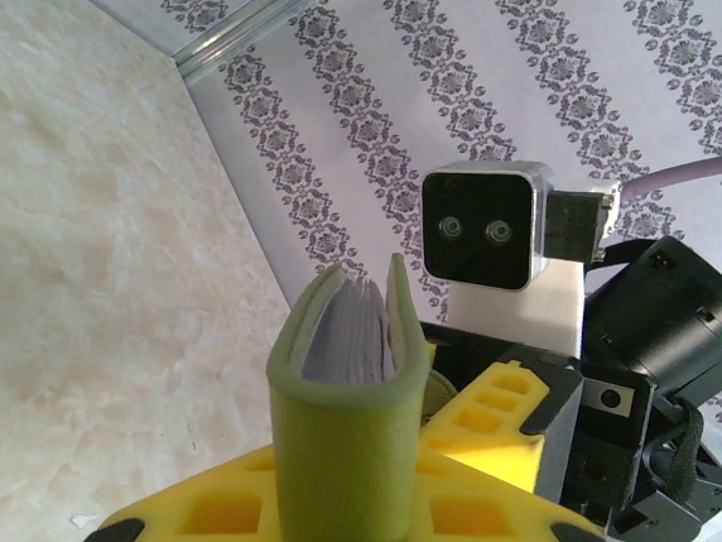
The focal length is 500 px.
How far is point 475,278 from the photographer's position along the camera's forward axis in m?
0.182

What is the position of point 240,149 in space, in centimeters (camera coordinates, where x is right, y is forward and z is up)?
(-19.0, 78.1, 19.1)

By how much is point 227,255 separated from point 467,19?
47.2 centimetres

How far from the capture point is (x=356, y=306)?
85mm

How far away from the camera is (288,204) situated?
76.5 cm

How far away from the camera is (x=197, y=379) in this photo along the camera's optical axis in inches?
16.01

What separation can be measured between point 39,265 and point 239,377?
21.5cm

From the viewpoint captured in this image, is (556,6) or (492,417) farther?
(556,6)

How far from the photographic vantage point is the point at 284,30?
76.6 cm

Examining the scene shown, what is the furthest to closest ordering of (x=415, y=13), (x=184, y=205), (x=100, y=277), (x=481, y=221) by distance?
(x=415, y=13) > (x=184, y=205) > (x=100, y=277) > (x=481, y=221)

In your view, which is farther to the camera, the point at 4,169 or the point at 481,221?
the point at 4,169

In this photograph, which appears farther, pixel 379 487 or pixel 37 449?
pixel 37 449

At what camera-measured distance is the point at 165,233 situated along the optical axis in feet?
1.544

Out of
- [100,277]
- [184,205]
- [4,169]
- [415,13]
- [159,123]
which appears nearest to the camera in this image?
[4,169]

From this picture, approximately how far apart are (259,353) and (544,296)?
1.338ft

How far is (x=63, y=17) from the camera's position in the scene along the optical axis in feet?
1.589

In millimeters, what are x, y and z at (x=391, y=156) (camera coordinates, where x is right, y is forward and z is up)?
(45, 734, 167)

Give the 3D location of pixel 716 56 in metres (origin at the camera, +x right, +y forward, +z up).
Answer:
(0.440, 0.636, 0.265)

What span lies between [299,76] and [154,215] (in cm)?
39.5

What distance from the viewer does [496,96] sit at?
70.2 cm

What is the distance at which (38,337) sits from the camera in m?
0.279

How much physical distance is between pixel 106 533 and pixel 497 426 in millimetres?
91

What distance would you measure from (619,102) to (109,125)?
61.6 cm
